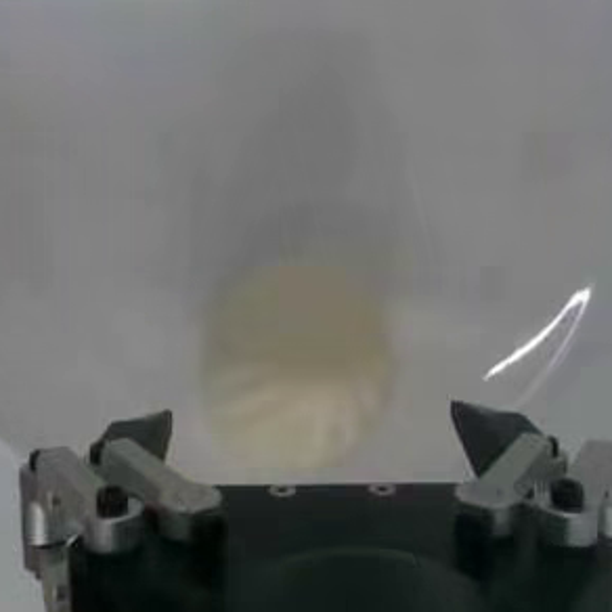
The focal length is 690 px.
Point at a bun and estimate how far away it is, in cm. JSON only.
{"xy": [296, 367], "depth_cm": 28.8}
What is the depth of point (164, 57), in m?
0.262
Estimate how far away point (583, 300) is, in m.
0.322
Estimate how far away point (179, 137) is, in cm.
26.7
